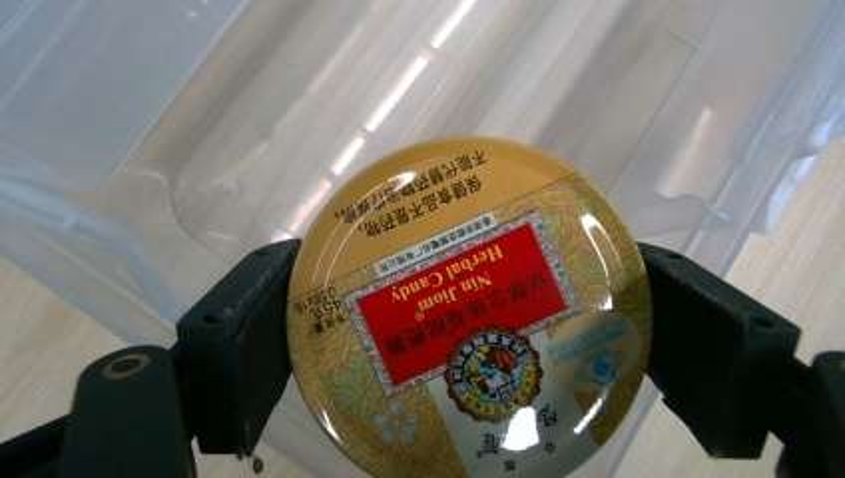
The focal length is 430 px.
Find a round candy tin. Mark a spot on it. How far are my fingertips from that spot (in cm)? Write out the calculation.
Where the fingertips would meet: at (461, 264), depth ≈ 11.2 cm
Round candy tin: at (471, 301), depth ≈ 7.6 cm
Forward = object depth − fingertip depth = 7.6 − 11.2 = -3.6 cm
Right of the fingertips ≈ -0.2 cm
Down from the fingertips ≈ 0.5 cm
Straight-line distance = √(forward² + right² + down²) = √((-3.6)² + (-0.2)² + 0.5²) = 3.6 cm
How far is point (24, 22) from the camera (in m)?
0.205
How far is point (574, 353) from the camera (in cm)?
7.6
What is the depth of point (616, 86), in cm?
21.0
